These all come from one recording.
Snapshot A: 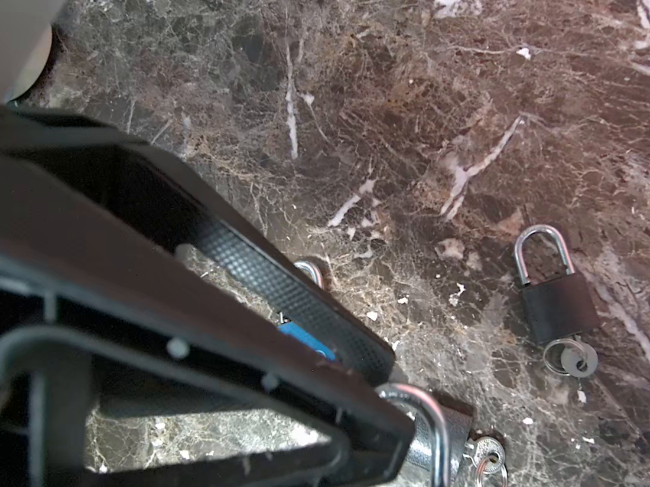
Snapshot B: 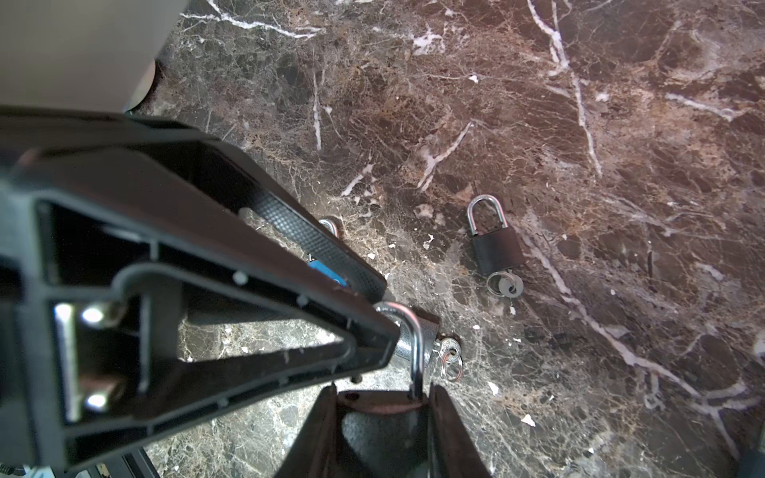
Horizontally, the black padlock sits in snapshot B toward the right.
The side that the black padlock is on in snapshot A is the right.
